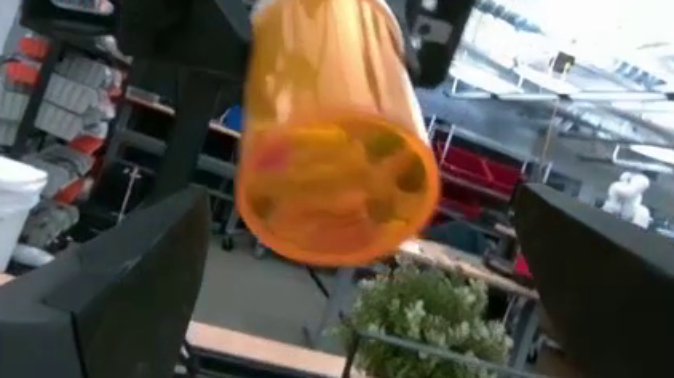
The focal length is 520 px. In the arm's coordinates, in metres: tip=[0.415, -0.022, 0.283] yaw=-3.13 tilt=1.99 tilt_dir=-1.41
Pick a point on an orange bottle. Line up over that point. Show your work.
Orange bottle: at (336, 182)
Where the gripper would land: (357, 215)
Error right in the image ≈ -0.007 m
Error up in the image ≈ -0.007 m, ignoring height (the point only appears above the landing spot because of the viewpoint)
Image right, in the arm's axes = (cos(yaw), sin(yaw)) = (cos(-3.13), sin(-3.13)) = (-1.000, -0.012)
Image up, in the arm's axes = (-sin(yaw), cos(yaw)) = (0.012, -1.000)
Move = error right × image right + error up × image up = -0.007 × (-1.000, -0.012) + (-0.007) × (0.012, -1.000) = (0.007, 0.007) m
Target = tip + move = (0.415, -0.022) + (0.007, 0.007) = (0.422, -0.015) m
Distance to move = √(0.007² + 0.007²) = 0.010 m
Lined up before the move (within 0.02 m)? 0.010 < 0.02, so yes
